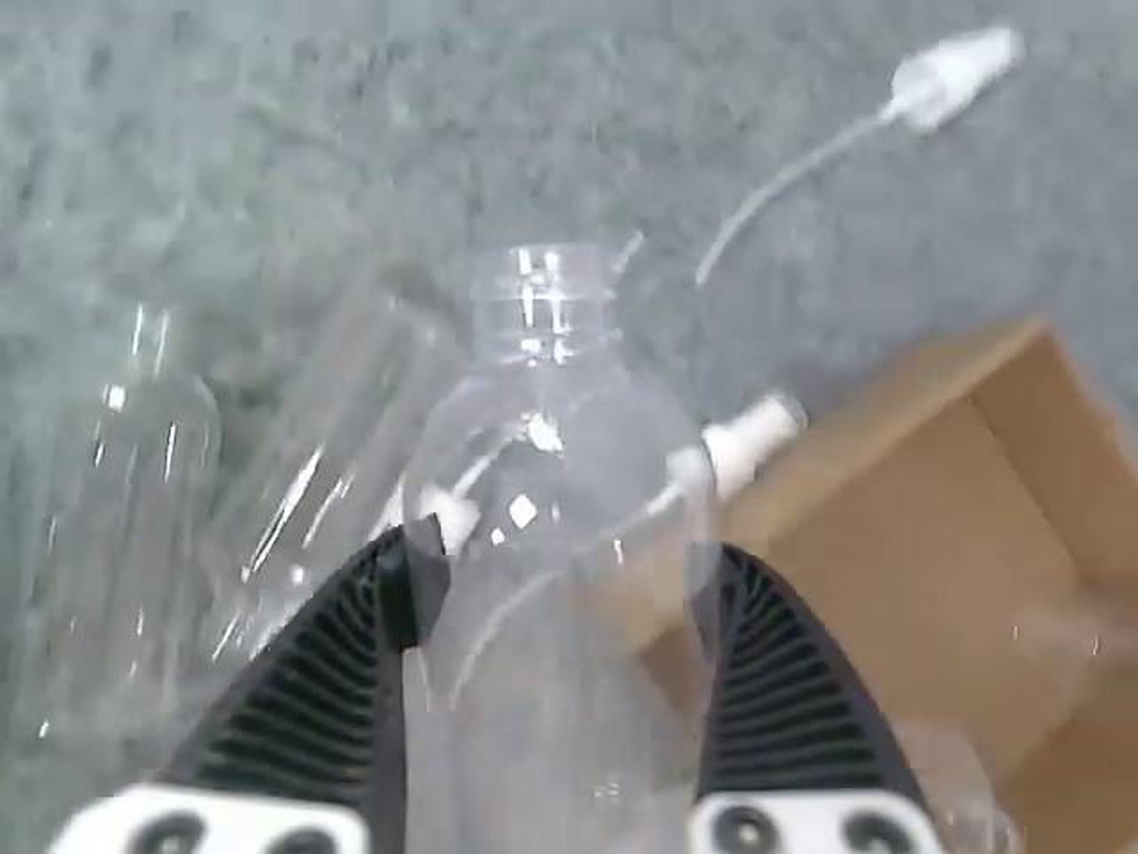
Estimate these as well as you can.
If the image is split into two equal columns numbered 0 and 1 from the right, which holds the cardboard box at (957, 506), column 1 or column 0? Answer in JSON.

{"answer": "column 0"}

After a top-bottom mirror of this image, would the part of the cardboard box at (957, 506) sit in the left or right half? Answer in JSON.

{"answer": "right"}

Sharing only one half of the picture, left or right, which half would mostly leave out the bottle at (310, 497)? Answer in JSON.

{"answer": "right"}

